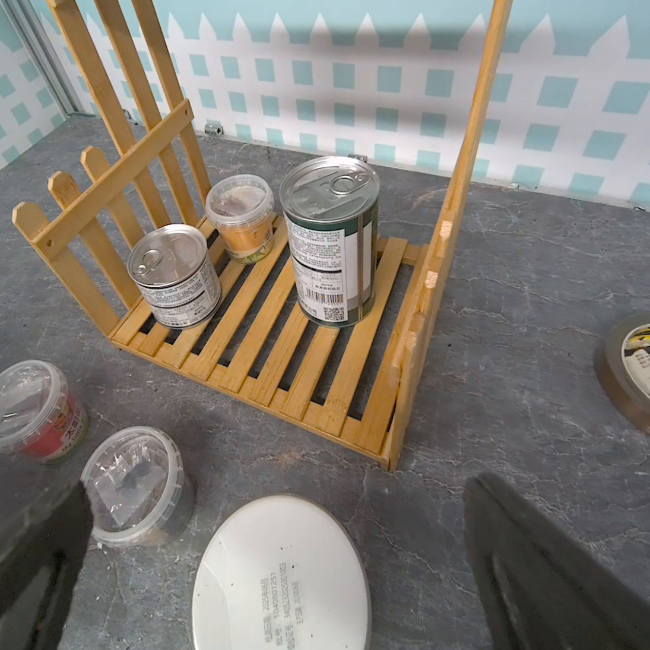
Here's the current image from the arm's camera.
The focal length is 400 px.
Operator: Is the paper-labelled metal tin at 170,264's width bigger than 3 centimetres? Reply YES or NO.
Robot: YES
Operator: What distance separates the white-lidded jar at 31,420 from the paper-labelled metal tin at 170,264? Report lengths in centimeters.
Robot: They're about 16 centimetres apart.
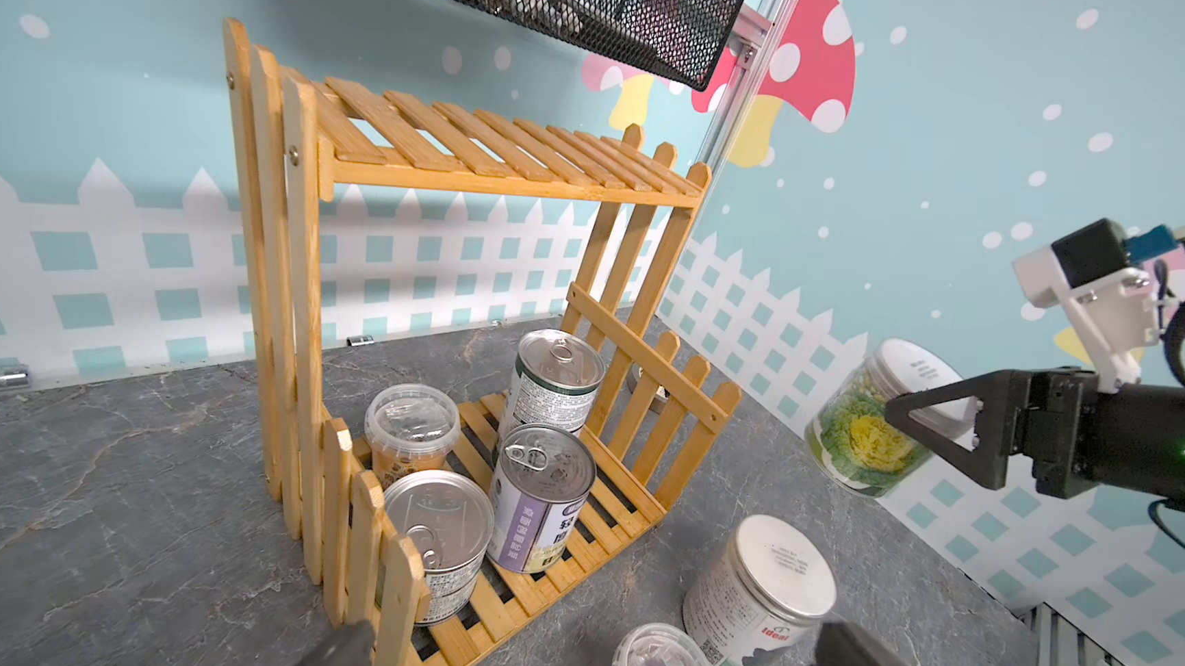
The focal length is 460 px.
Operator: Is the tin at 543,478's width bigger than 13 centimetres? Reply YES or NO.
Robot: NO
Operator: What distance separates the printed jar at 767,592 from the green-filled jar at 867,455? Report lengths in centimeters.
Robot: They're about 14 centimetres apart.
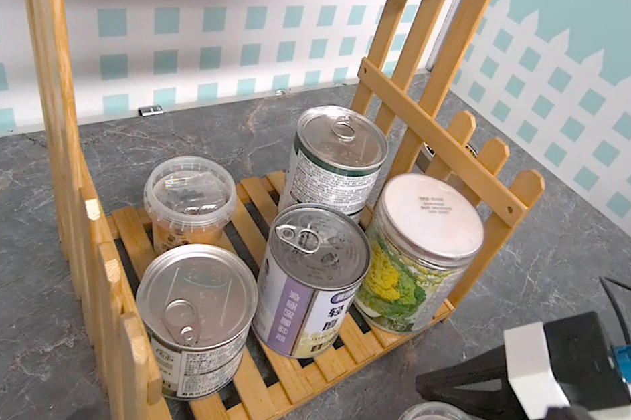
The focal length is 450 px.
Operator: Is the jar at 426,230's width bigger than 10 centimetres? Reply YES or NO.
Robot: NO
